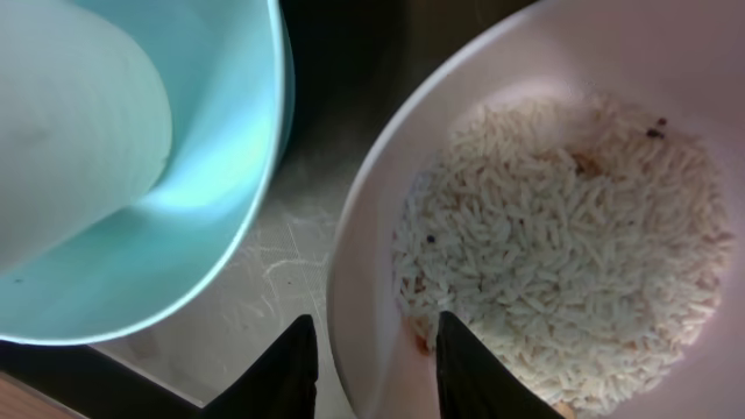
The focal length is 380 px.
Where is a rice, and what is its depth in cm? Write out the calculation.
Location: (562, 239)
Endpoints: (419, 175), (713, 310)
Span in pixels = sqrt((713 - 419)**2 + (310 - 175)**2) = 324 px
True span ~ 9.2 cm
Depth = focal length * true span / span in pixels = 380 * 9.2 / 324 = 10.8 cm
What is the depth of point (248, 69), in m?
0.107
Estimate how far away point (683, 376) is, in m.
0.107
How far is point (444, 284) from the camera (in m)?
0.106
